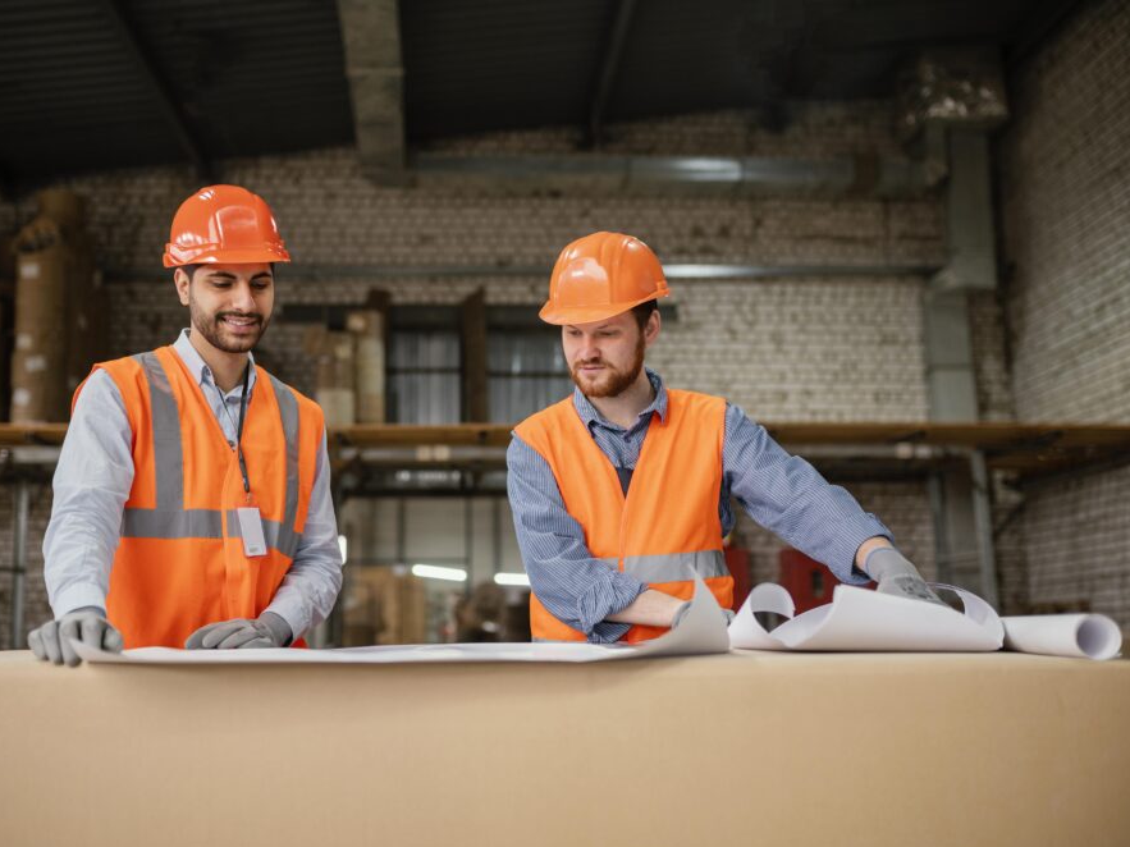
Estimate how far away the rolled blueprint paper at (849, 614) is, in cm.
121.1
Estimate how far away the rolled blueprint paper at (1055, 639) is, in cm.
115.6
